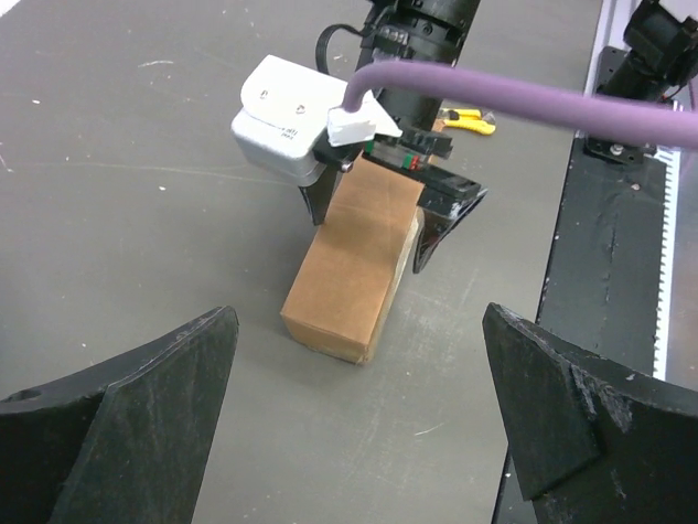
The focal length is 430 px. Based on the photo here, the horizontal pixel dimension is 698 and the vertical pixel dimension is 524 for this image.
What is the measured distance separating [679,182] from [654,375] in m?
0.252

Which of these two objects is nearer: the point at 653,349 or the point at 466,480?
the point at 466,480

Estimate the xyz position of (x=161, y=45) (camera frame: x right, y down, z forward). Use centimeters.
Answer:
(-23.2, -26.8, 53.2)

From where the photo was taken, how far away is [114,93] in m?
0.496

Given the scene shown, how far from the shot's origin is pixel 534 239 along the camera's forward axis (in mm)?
459

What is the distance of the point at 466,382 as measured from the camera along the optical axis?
39.1 cm

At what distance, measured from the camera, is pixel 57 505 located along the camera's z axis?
0.224 feet

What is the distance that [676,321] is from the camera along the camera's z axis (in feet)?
1.403

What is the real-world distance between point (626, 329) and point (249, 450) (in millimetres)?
374

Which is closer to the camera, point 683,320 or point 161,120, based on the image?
point 683,320

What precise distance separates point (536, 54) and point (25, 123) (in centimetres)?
63.4

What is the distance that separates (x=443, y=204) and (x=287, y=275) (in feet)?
0.750

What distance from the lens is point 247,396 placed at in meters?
0.372

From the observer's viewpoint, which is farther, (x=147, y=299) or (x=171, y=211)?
(x=171, y=211)

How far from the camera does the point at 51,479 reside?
0.064 meters

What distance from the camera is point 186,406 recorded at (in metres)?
0.110

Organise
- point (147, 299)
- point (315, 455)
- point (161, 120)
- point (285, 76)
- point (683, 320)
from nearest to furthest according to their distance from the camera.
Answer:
point (285, 76) < point (315, 455) < point (147, 299) < point (683, 320) < point (161, 120)

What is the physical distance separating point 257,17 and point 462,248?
409 millimetres

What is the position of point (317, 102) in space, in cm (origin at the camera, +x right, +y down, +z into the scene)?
(-1.4, -6.9, 18.6)

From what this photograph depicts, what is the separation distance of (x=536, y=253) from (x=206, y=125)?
0.389 metres

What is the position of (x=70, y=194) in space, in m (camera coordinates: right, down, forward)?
(-0.284, -0.068, 0.438)

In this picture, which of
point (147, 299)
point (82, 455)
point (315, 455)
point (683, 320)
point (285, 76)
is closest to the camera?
point (82, 455)

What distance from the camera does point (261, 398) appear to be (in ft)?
1.221
